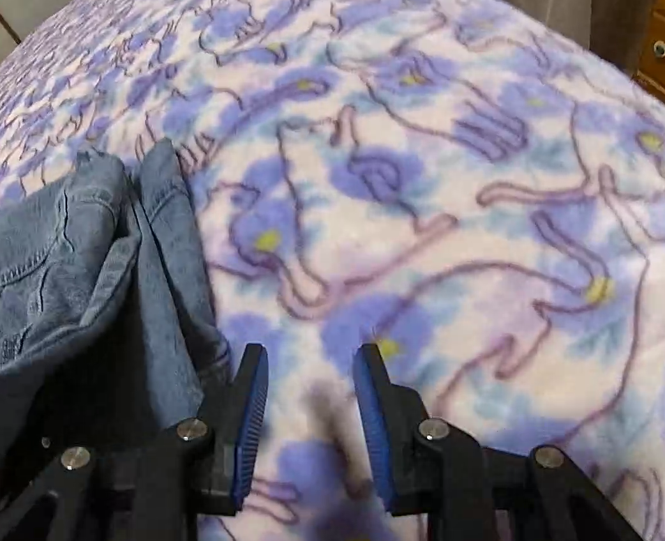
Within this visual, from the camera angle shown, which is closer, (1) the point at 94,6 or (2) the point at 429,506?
(2) the point at 429,506

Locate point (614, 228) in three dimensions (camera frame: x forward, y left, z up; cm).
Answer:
(14.8, -13.2, 1.8)

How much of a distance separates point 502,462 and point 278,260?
144 millimetres

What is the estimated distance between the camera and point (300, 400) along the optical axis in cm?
16.1

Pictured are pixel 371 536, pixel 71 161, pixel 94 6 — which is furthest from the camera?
pixel 94 6

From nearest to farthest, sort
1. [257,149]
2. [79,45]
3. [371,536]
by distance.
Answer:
[371,536]
[257,149]
[79,45]

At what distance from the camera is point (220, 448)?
0.074 m

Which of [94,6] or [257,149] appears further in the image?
[94,6]

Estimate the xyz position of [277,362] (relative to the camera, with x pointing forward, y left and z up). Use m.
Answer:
(0.171, 0.024, -0.041)

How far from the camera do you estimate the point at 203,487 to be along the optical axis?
2.51 inches

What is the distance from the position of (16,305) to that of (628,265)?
337mm

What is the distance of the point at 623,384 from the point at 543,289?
55mm

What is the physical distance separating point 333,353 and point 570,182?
14.1 centimetres

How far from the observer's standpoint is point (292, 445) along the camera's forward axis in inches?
6.07

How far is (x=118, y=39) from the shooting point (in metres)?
0.415

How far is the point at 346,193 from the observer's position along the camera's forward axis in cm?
19.6

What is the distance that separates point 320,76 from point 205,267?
148mm

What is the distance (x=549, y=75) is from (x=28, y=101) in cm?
68.2

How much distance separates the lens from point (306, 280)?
182 millimetres

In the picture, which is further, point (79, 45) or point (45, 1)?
point (45, 1)

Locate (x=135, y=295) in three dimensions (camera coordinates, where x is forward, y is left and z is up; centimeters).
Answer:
(17.7, 9.7, -1.3)

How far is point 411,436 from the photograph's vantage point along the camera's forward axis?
0.078 m

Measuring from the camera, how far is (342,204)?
0.636 ft
